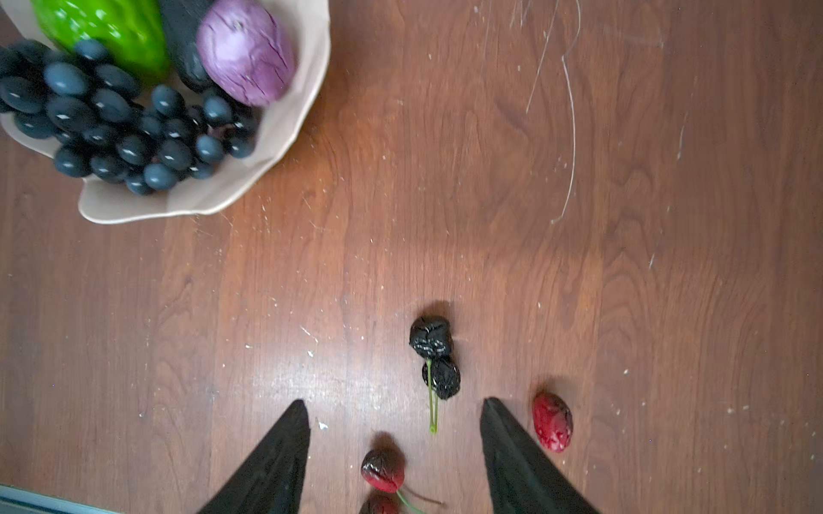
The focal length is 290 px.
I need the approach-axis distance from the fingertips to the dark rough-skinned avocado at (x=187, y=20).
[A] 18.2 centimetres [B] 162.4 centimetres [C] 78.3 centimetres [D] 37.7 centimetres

A

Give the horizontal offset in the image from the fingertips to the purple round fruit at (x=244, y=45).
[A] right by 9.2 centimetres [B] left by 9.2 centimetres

B

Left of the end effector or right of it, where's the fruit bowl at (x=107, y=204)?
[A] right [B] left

B

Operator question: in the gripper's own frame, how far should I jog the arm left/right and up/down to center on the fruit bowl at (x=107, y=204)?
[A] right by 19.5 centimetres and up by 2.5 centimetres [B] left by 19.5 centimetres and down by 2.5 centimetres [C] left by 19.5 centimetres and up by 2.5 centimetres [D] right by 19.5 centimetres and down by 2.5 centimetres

C

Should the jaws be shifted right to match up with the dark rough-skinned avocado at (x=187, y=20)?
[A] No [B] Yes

A

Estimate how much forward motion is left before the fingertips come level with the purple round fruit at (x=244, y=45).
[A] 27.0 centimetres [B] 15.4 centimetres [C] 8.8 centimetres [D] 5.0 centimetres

B

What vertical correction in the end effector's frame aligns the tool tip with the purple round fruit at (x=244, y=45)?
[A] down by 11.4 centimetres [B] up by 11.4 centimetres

B

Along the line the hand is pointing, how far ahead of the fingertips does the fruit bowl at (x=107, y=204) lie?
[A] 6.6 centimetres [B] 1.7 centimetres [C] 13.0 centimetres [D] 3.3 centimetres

C

